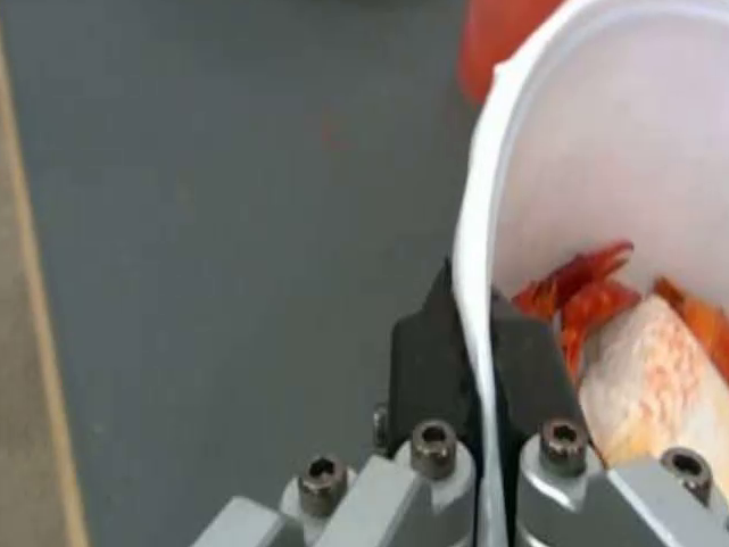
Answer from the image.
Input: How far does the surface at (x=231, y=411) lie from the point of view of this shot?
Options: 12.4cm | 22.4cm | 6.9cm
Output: 22.4cm
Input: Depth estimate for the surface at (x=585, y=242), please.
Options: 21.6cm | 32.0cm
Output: 21.6cm
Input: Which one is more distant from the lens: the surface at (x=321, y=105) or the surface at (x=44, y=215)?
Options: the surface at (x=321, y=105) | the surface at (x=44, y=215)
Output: the surface at (x=321, y=105)
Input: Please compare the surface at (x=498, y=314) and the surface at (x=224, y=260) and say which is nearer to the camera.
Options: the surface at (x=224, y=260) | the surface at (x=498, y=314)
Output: the surface at (x=498, y=314)
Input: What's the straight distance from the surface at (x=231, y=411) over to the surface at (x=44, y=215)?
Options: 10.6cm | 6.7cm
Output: 10.6cm
